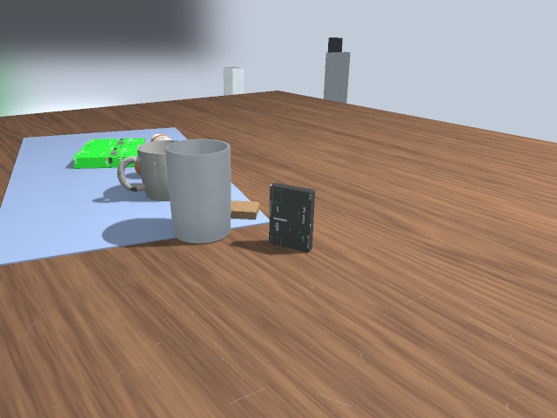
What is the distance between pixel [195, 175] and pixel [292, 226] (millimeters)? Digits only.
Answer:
122
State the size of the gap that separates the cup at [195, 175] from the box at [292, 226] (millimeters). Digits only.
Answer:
51
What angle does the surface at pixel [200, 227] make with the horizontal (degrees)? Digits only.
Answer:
88
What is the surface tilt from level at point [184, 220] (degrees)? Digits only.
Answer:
88
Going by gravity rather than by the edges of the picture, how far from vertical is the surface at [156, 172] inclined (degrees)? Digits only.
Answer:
3
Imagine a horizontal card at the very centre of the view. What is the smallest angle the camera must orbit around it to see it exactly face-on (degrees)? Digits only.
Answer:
68
